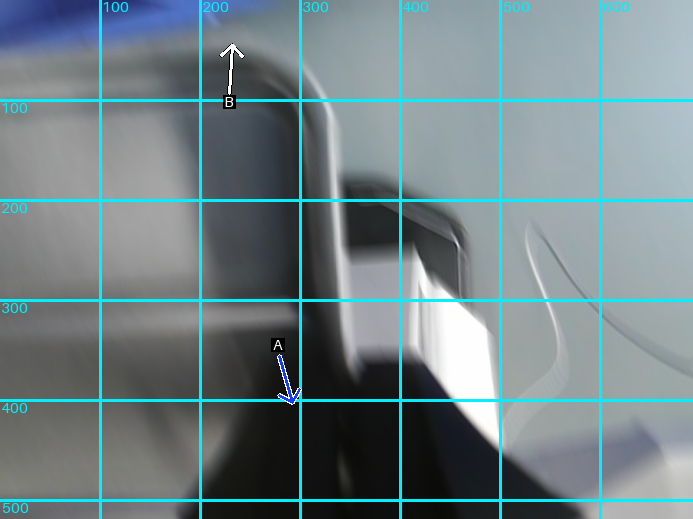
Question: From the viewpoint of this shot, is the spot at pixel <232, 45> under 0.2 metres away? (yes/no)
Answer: Yes.

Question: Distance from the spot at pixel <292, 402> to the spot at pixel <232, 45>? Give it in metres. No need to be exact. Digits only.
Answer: 0.06

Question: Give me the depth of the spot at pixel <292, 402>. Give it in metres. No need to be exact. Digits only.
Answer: 0.10

